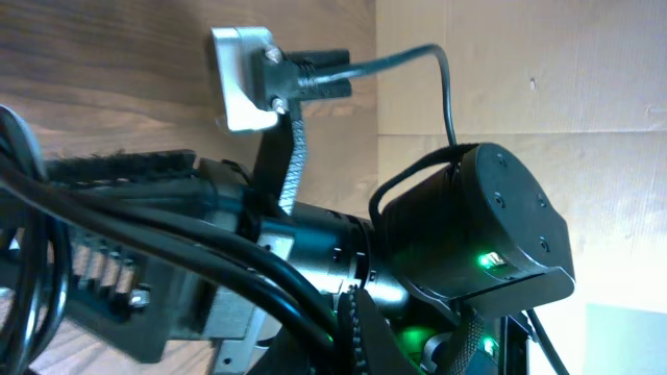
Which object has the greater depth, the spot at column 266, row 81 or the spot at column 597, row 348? spot at column 597, row 348
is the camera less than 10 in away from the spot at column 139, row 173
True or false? True.
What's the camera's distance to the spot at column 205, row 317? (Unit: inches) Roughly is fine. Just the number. 5
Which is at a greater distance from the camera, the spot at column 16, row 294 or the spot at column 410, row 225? spot at column 410, row 225
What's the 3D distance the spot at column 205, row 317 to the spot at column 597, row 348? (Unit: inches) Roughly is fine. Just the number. 41
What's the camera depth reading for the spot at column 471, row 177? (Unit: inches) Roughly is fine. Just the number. 5
